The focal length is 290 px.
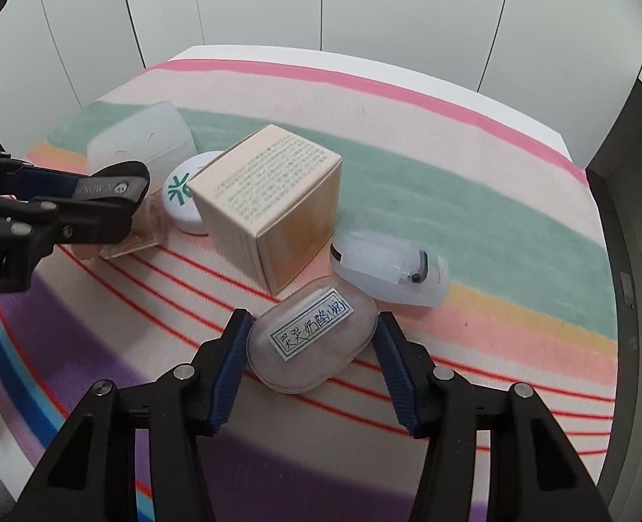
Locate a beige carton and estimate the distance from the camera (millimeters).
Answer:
(271, 201), 99 millimeters

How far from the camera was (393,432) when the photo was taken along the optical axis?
10.6 cm

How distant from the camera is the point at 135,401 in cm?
6.2

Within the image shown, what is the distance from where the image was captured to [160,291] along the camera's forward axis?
133 millimetres

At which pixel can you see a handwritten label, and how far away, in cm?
(314, 331), 10.8 cm

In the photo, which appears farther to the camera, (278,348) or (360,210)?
(360,210)

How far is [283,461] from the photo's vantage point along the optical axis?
9.9 centimetres

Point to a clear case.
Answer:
(140, 233)

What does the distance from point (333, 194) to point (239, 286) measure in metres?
0.06

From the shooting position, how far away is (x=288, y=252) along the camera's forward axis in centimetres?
11.9

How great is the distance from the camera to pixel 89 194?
108 mm

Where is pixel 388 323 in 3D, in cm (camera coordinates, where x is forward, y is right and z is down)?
(10.7, 2.6, 2.4)

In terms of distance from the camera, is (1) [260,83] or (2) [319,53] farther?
(2) [319,53]

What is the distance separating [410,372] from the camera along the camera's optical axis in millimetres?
79

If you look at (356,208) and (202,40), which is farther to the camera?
(202,40)

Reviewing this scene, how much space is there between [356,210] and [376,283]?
5.8 centimetres

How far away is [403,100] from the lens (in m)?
0.23

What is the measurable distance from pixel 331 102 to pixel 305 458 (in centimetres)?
25.0

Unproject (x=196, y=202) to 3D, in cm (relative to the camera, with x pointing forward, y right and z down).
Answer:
(11.0, -5.2, -2.4)

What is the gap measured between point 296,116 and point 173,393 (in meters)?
0.21
